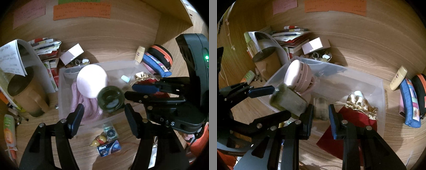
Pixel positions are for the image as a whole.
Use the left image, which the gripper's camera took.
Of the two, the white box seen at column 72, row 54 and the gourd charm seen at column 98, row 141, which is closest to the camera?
Closer: the gourd charm
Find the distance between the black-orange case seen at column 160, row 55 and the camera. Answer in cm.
About 30.7 cm from the camera.
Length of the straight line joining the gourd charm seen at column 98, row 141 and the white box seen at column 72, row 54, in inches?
I'd say 9.3 in.
